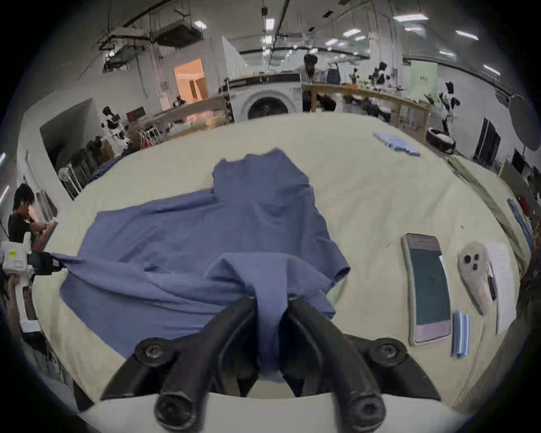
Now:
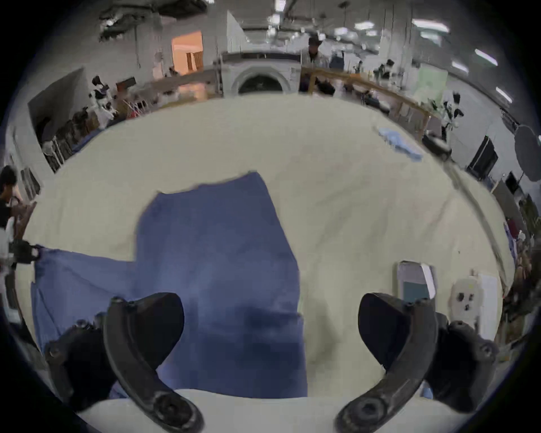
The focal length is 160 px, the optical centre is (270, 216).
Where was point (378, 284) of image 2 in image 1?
[389, 253]
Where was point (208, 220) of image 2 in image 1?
[251, 217]
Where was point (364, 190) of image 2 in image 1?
[369, 186]
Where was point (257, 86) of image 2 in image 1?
[264, 109]
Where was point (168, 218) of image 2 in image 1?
[216, 219]
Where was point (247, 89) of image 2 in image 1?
[255, 114]
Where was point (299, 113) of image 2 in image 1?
[308, 131]
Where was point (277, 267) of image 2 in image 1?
[309, 244]
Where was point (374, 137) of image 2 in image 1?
[375, 142]
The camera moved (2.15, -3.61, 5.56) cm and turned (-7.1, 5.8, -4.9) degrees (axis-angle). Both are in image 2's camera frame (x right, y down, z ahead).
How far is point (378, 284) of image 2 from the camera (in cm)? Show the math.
In image 1: (389, 253)
Lens distortion: too large to triangulate
Depth by eye ≈ 14.2 cm
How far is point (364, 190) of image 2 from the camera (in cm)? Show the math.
In image 1: (369, 186)
Lens distortion: too large to triangulate
Depth by eye ≈ 22.8 cm
